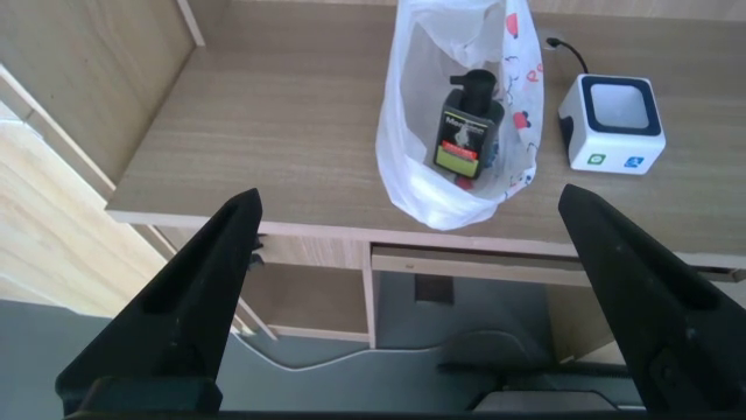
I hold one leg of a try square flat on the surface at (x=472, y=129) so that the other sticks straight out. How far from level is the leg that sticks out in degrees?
2
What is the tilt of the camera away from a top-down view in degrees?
34
